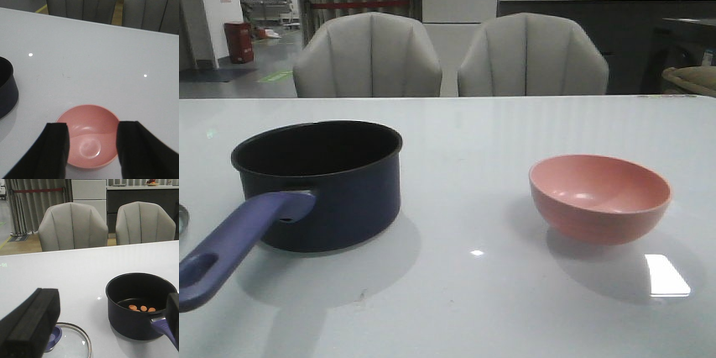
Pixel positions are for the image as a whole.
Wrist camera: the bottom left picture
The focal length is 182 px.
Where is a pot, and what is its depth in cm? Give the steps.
Pixel: (140, 304)
Endpoints: (126, 336), (146, 273)
Apparent size = √((146 - 126)² + (336 - 273)²) = 66 px
Actual size ≈ 17.2 cm
Depth = focal length × actual size / apparent size = 182 × 17.2 / 66 = 47.4 cm
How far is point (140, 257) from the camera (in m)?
0.84
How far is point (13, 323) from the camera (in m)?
0.08
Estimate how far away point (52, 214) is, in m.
1.30
